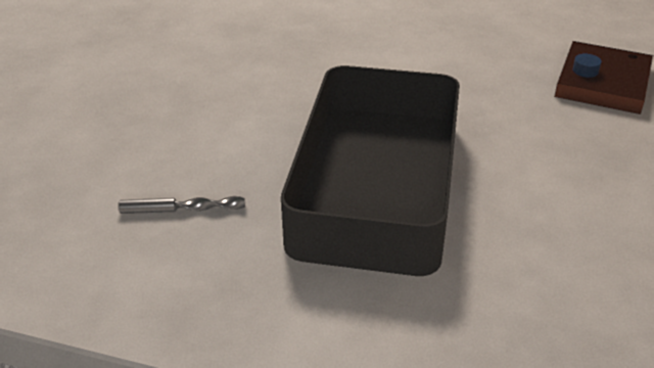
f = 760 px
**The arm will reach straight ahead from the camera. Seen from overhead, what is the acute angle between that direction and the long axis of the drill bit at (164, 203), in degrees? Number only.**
88

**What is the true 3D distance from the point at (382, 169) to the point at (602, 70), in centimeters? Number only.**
19.8

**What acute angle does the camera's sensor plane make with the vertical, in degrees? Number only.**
39

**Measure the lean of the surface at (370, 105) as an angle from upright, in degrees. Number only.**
0

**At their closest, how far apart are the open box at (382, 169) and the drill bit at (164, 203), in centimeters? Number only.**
2.9

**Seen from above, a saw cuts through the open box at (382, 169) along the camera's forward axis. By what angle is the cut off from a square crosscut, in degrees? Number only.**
79

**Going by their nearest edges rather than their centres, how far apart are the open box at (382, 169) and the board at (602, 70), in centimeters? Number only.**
8.7

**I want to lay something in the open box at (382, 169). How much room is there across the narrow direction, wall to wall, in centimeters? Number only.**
8.7

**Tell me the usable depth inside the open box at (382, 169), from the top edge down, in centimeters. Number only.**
3.5

